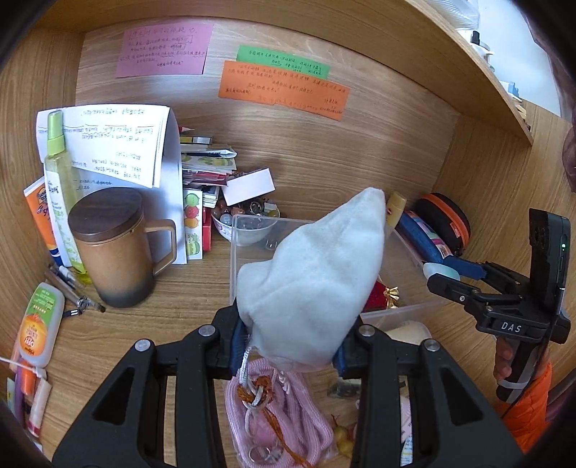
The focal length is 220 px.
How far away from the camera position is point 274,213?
0.331 m

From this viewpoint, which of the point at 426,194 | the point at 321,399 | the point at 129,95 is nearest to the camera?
the point at 321,399

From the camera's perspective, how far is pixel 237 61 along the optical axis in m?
0.245

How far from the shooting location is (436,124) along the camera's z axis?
0.373 m

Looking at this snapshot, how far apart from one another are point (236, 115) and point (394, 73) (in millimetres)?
297

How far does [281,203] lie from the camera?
40.8 cm

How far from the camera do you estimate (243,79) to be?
0.870 feet

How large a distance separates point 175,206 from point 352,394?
279 mm

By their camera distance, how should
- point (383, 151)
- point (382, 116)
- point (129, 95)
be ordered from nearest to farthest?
point (129, 95), point (382, 116), point (383, 151)

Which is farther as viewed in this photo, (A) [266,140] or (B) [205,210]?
(A) [266,140]

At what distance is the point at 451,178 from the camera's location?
1.368 ft

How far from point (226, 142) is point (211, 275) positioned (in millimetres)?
204

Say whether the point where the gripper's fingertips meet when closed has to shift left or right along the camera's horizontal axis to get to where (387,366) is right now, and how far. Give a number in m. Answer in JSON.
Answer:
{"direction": "right", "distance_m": 0.033}

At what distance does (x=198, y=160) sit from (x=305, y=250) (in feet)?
0.684

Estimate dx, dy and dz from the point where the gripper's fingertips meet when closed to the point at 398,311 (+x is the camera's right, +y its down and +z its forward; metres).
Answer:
(0.113, 0.046, 0.066)

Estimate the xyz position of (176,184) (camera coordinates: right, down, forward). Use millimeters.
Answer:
(-120, -52, 214)

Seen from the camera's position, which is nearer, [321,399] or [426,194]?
[321,399]

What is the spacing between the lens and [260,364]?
0.566 ft

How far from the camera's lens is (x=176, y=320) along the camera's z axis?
21.1 centimetres

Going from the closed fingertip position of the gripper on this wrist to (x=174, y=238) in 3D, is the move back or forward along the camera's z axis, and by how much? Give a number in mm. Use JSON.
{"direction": "forward", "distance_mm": 87}

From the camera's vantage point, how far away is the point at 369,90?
31.2 cm

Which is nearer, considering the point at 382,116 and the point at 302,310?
the point at 302,310

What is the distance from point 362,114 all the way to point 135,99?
38.0cm

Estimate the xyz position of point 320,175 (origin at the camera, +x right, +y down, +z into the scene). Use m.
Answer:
(0.060, -0.105, 0.396)

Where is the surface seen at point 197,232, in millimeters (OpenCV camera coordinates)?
(-117, -1, 271)

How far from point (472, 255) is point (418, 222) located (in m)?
0.156

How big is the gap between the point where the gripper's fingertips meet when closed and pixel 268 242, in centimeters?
19.4
